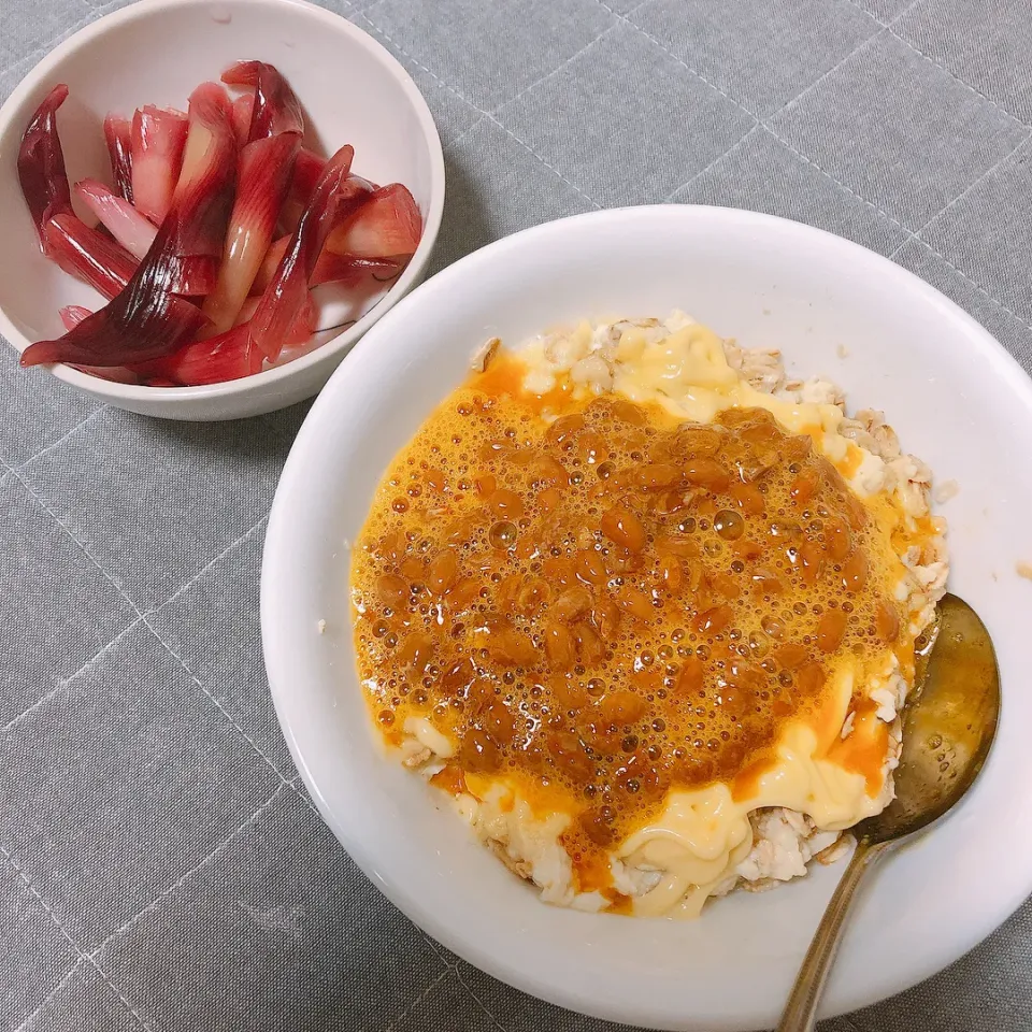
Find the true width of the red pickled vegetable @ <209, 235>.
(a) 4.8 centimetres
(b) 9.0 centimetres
b
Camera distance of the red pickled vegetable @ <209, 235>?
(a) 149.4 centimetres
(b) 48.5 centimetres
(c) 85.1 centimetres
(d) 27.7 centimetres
d
